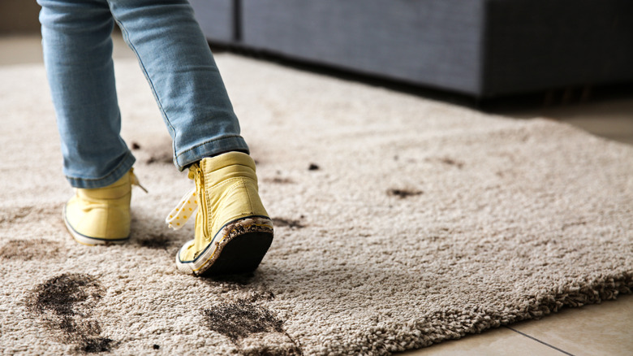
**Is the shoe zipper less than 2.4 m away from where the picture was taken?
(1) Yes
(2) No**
1

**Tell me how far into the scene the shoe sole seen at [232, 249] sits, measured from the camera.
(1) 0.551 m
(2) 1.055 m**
2

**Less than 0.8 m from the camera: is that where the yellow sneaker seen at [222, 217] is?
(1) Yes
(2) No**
2

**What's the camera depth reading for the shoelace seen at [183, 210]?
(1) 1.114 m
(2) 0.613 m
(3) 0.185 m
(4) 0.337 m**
1

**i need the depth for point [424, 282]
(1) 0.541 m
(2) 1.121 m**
2

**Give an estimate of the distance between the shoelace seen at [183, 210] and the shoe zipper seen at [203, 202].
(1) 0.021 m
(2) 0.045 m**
2

